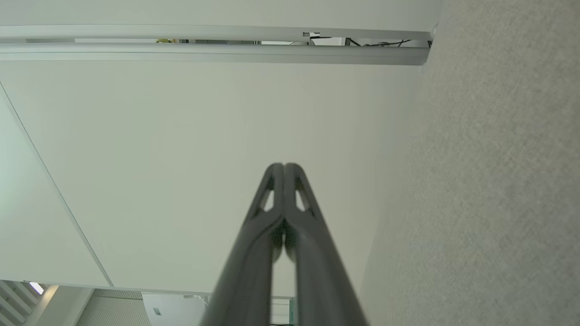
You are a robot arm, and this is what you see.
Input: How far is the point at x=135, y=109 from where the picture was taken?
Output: Close to 761 millimeters.
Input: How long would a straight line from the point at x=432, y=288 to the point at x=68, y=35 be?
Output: About 850 millimeters, straight-line.
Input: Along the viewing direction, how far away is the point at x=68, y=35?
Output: Roughly 659 millimeters from the viewpoint.
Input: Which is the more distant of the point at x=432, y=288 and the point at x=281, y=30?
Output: The point at x=281, y=30 is the farther one.
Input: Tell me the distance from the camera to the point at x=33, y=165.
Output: About 897 millimeters from the camera.
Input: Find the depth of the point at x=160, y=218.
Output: Roughly 1004 millimeters.
